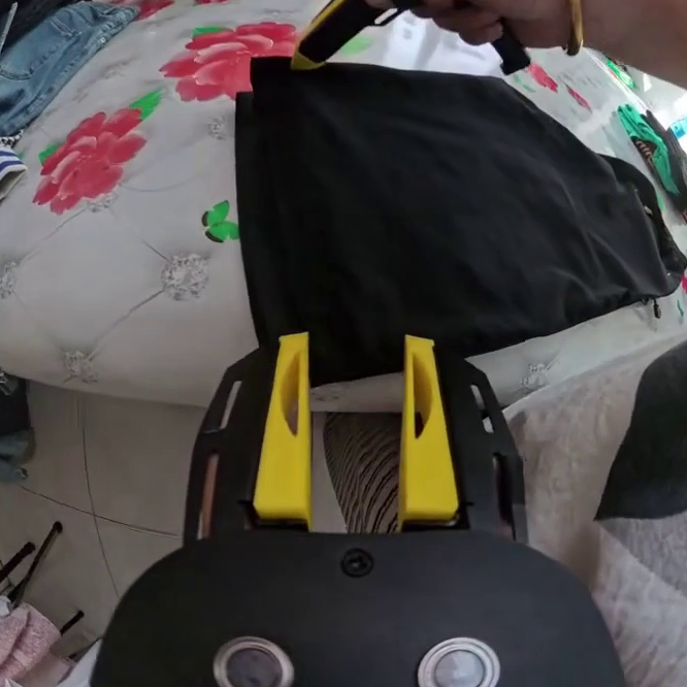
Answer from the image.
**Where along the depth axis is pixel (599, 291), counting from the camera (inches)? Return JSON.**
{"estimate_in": 8.0}

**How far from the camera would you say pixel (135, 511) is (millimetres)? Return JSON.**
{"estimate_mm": 742}

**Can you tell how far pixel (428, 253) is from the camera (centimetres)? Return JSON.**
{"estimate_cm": 18.1}

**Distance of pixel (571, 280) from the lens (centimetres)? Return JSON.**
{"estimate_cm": 20.0}

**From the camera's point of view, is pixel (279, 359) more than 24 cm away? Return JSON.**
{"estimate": false}

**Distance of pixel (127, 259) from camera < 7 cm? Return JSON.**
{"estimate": false}

